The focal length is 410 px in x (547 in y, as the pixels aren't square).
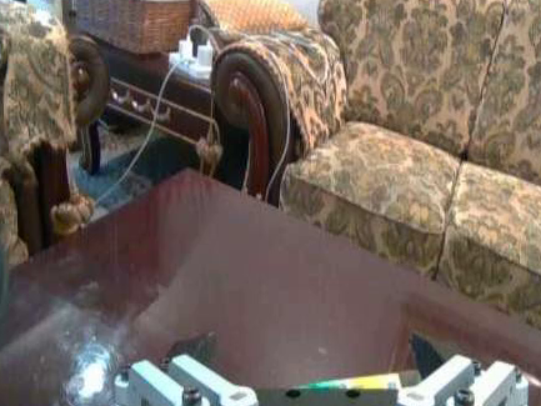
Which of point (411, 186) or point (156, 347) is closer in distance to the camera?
point (156, 347)

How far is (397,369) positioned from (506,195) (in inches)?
38.05

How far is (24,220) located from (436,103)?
4.814 ft

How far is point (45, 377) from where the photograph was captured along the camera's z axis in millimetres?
524

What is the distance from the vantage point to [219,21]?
177.0 cm

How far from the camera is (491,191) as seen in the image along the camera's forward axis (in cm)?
134.5

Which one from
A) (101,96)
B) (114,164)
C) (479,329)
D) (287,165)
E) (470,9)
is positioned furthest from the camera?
(114,164)

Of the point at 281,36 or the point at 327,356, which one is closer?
the point at 327,356

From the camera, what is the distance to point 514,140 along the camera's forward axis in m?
1.516

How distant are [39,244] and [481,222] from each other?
1.254 metres

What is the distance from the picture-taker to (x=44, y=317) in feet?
1.968

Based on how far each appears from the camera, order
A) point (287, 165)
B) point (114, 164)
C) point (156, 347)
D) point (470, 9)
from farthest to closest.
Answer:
point (114, 164)
point (470, 9)
point (287, 165)
point (156, 347)

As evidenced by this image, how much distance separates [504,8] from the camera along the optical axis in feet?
4.996

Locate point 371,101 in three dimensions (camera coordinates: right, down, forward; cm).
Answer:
(43.7, -32.8, 172.6)

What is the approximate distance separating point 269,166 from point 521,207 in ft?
2.732

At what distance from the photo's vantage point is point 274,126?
1366 millimetres

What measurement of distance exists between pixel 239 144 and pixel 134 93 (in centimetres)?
54.5

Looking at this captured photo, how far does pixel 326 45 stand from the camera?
171.7 cm

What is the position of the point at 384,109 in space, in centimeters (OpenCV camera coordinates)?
(48.6, -30.1, 170.7)

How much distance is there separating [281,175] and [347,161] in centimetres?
22.7

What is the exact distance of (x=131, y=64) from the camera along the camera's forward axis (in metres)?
1.692

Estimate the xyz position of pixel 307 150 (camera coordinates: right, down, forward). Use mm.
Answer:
(130, -136, 1388)

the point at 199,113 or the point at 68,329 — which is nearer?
the point at 68,329
